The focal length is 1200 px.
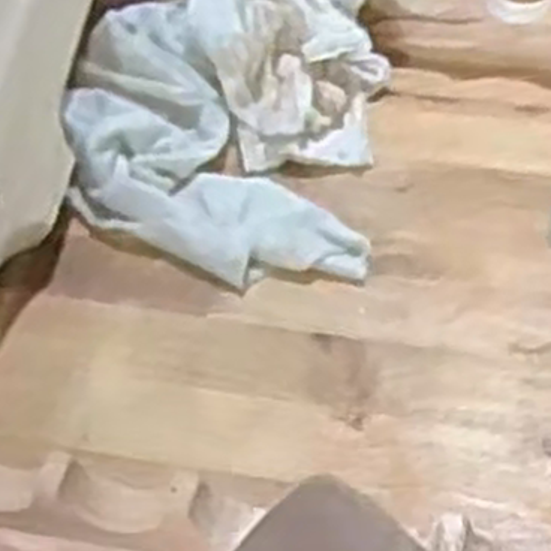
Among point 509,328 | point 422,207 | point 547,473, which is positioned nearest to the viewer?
point 547,473

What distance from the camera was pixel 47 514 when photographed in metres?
0.459

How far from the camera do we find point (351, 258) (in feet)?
1.871

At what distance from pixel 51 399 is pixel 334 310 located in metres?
0.132

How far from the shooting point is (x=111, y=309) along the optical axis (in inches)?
22.56

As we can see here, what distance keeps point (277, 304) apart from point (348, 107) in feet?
0.421

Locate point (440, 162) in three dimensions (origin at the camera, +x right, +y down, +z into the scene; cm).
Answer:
(8.5, -5.8, 60.9)

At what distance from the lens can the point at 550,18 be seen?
2.052 feet

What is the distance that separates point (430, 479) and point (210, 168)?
0.212 metres

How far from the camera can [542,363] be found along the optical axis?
521 mm

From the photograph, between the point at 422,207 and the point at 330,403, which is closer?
the point at 330,403

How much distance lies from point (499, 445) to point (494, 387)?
0.031 metres

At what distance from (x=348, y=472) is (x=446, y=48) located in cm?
26.4

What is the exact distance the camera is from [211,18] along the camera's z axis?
634 millimetres

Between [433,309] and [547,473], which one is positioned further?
[433,309]

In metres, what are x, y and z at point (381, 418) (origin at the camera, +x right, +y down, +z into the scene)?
(0.045, 0.062, 0.512)

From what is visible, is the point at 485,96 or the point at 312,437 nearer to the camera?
the point at 312,437

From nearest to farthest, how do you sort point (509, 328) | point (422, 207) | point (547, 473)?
point (547, 473), point (509, 328), point (422, 207)

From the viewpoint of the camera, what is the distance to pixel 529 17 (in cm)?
62.9

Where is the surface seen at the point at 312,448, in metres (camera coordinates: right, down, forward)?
(0.016, 0.073, 0.503)

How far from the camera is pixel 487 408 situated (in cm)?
50.9

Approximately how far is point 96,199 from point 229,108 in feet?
0.279

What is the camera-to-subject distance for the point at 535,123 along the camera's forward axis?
61.8 cm
